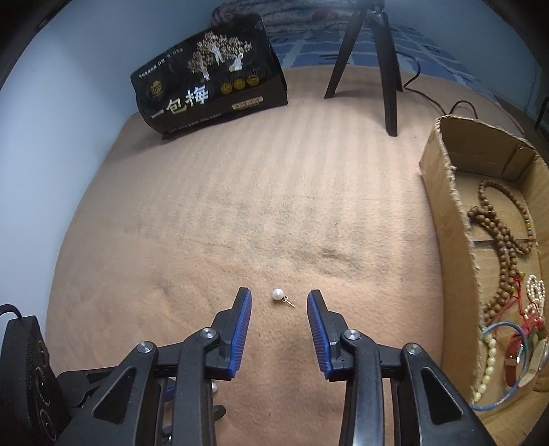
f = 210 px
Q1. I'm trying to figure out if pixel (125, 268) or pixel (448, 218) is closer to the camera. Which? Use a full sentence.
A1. Depth-wise, of pixel (125, 268) and pixel (448, 218), the nearer is pixel (448, 218).

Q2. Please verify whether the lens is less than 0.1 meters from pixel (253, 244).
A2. No.

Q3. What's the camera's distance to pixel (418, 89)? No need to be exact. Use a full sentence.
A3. The scene depth at pixel (418, 89) is 0.23 meters.

